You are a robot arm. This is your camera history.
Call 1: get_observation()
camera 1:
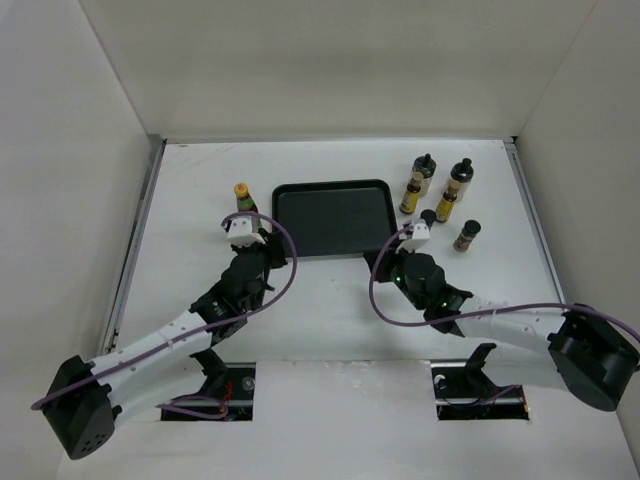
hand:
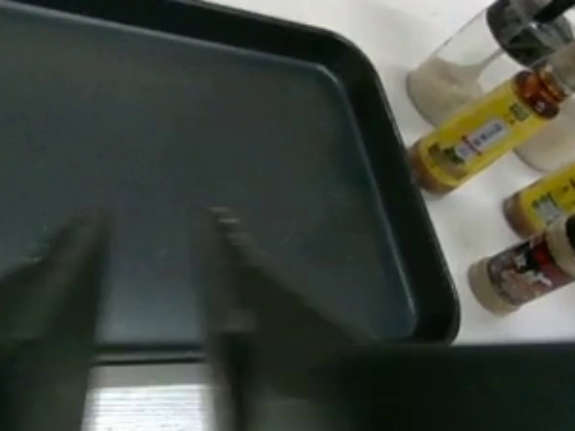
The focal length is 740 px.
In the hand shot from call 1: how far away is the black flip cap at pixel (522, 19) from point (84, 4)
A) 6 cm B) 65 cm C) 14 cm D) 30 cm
D)
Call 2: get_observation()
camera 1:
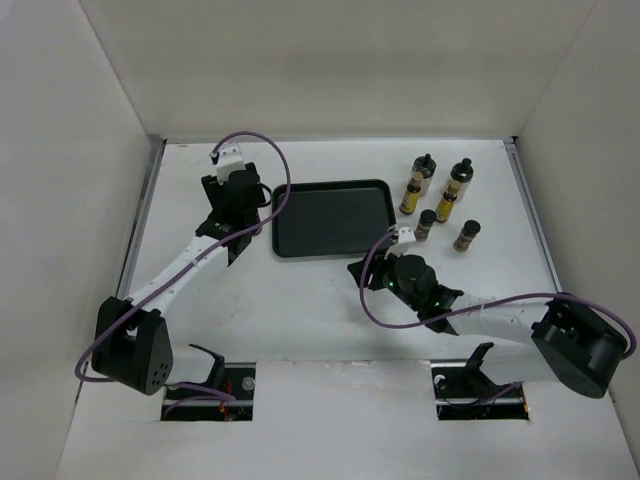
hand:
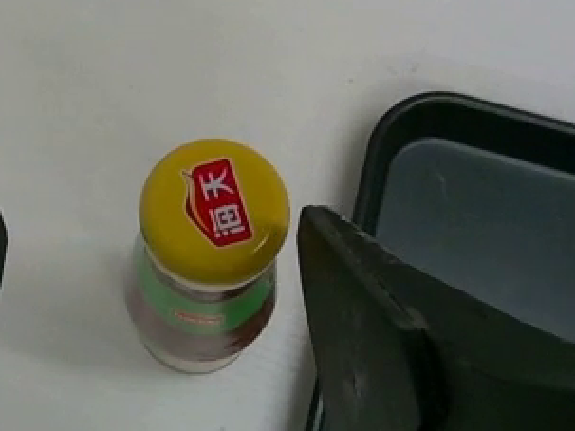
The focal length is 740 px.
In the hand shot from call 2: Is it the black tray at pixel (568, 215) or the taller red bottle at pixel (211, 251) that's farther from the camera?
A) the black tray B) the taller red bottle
A)
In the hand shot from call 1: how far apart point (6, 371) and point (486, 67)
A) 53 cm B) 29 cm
A)
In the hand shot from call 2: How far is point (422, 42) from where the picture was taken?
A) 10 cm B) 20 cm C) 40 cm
C)
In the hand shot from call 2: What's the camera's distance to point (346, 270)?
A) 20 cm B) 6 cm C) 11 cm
C)
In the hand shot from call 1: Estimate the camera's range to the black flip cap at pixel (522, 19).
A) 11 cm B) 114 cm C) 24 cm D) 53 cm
D)
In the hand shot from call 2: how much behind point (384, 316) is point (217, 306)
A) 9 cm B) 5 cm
A)
